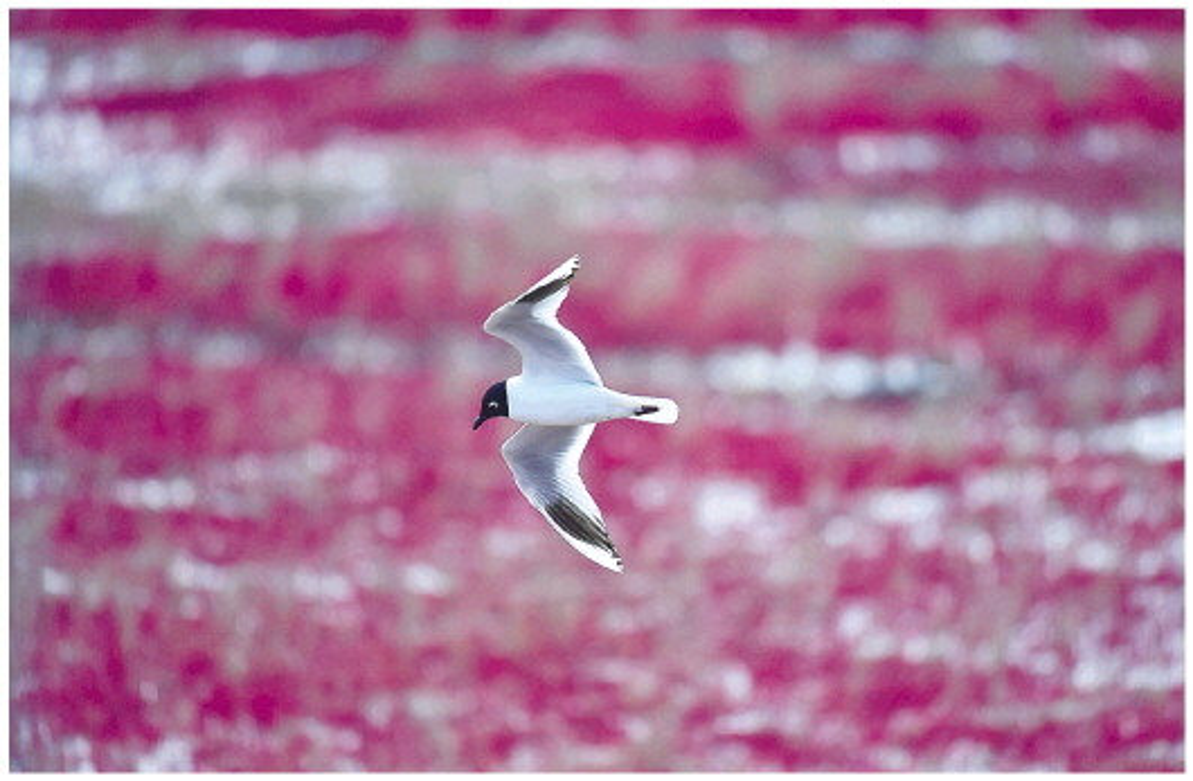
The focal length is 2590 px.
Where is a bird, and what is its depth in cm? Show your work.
Location: (559, 413)
Opposite edges: (534, 284), (590, 559)
Size in pixels = sqrt((590 - 534)**2 + (559 - 284)**2) = 281 px
True size ~ 44.0 cm
Distance = focal length * true size / size in pixels = 2590 * 44.0 / 281 = 405.6 cm
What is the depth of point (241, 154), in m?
4.078
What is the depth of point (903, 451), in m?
4.016
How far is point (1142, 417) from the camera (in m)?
4.072
